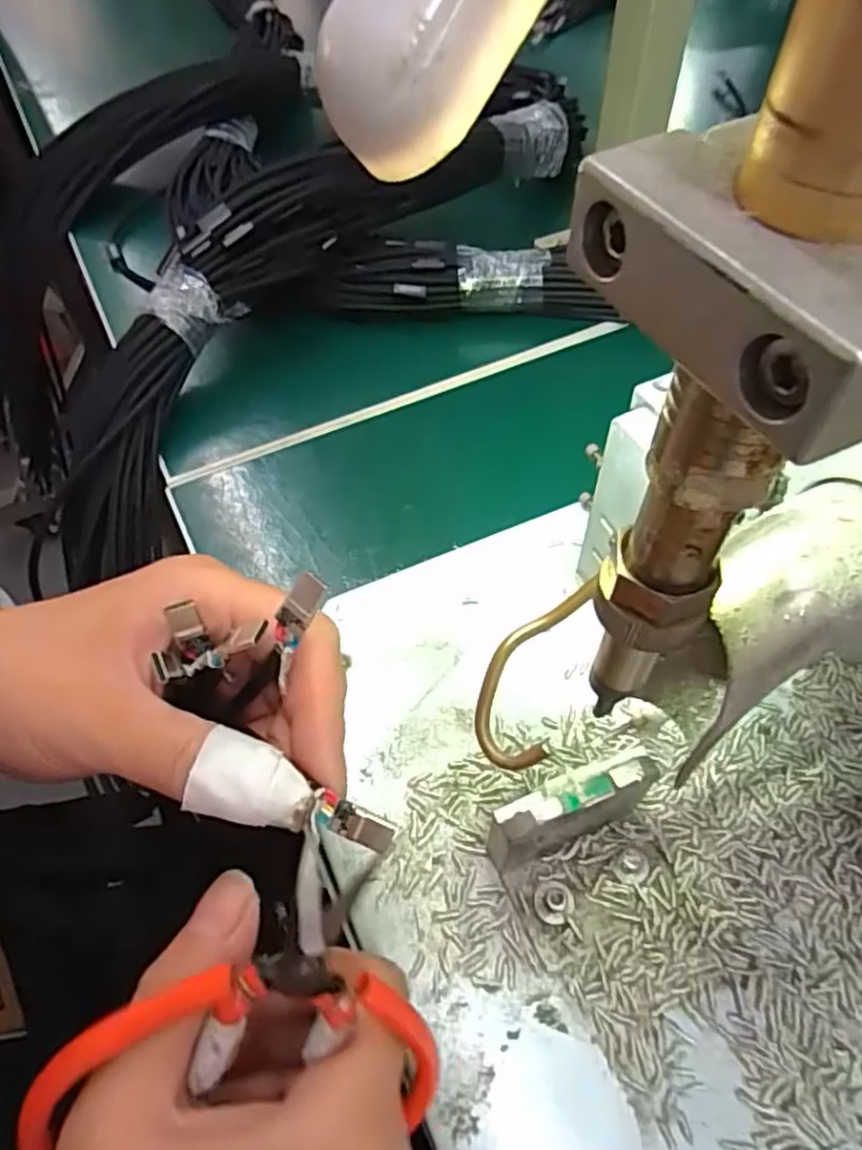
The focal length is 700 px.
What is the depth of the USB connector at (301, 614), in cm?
16.4
